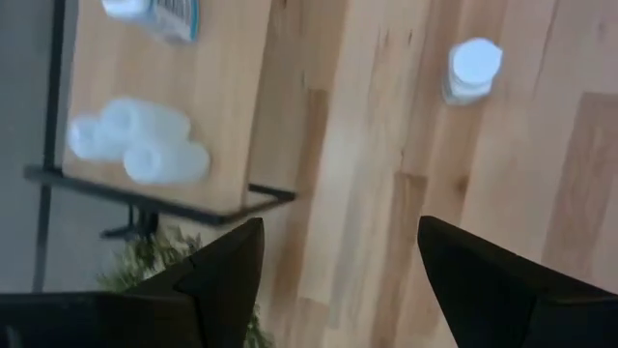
jaw tips to the pale round cap @ (477, 57) forward along the gripper's axis: 191 mm.
in-plane offset from the gripper's centerline to the pale round cap @ (477, 57): Right 132 mm, up 61 mm.
the white labelled bottle @ (161, 163) side-to-side offset from the gripper axis: Left 112 mm.
gripper advance to level with the white labelled bottle @ (161, 163): 104 mm.
